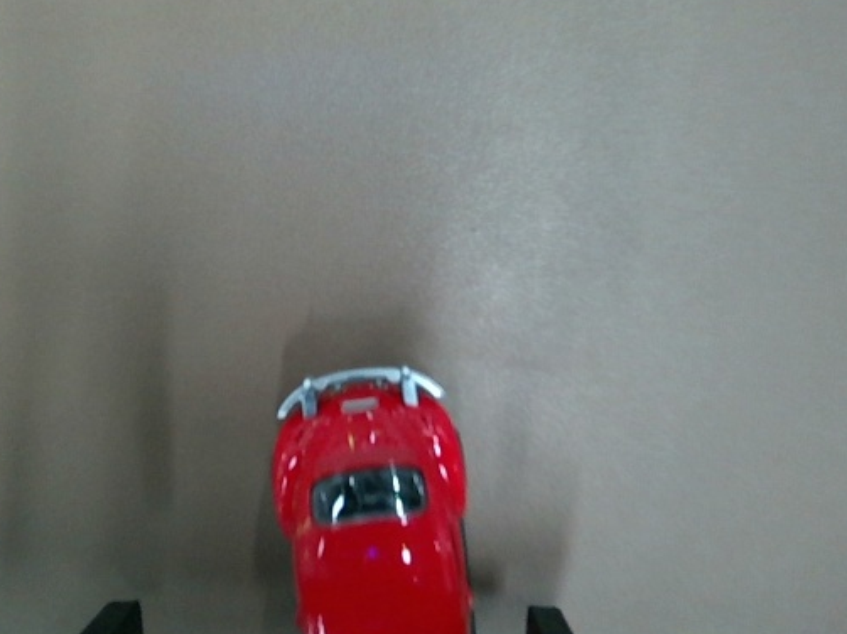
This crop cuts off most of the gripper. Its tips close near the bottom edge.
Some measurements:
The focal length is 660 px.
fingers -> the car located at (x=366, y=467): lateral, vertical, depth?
That's 0.7 centimeters right, 4.7 centimeters up and 2.9 centimeters back.

